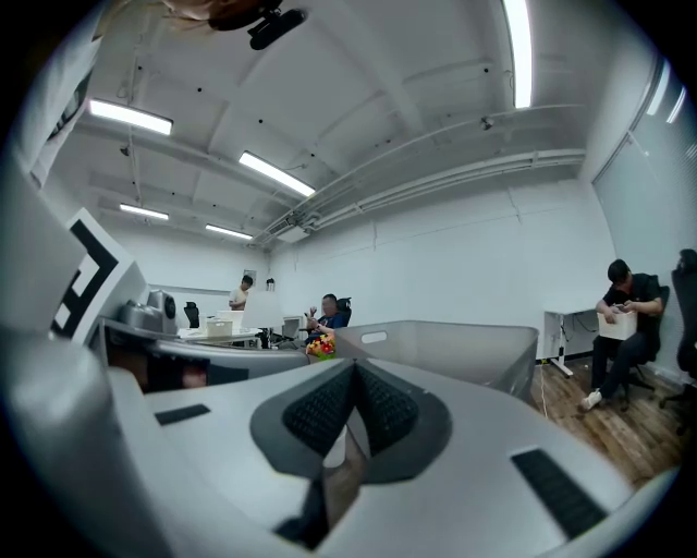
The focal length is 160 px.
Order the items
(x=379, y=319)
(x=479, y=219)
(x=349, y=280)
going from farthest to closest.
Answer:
1. (x=349, y=280)
2. (x=379, y=319)
3. (x=479, y=219)

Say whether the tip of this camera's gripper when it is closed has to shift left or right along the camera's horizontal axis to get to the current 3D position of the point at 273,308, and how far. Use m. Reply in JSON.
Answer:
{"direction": "left", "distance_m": 0.389}

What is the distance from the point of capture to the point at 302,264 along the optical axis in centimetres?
437.1

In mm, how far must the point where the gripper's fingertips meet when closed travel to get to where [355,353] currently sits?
137

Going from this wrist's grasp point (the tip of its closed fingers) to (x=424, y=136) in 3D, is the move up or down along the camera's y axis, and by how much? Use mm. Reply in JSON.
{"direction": "up", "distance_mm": 1784}

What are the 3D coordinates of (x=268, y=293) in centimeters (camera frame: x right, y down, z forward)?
(-42.8, 7.4, 73.4)

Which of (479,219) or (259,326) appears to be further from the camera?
(479,219)

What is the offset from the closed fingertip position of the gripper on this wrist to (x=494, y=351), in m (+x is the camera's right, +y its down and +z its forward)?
(0.267, 0.085, 0.134)

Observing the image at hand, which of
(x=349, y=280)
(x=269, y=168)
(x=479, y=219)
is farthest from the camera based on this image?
(x=349, y=280)

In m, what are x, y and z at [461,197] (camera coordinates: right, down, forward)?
(1.710, -1.327, 2.275)

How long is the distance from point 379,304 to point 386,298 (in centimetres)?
17.5

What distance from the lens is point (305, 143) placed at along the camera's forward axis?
215.8 centimetres

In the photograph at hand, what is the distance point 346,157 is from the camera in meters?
2.70

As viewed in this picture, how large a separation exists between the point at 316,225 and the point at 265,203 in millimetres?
1445

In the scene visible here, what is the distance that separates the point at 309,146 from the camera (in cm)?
222.8

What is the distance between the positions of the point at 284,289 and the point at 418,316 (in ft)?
12.73

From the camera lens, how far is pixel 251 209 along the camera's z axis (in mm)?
3560

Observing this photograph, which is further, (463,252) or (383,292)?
(383,292)

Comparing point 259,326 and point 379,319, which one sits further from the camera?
point 379,319

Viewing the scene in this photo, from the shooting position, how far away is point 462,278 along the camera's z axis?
2.19m

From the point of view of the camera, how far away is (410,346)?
0.45 m

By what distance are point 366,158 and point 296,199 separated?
1819 millimetres

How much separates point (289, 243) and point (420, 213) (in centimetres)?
398.5

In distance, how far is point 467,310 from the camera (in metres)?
2.09

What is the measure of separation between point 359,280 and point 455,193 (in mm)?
2343

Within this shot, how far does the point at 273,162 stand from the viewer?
250.1 centimetres

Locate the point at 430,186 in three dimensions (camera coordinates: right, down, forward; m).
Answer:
(1.103, -1.374, 2.155)
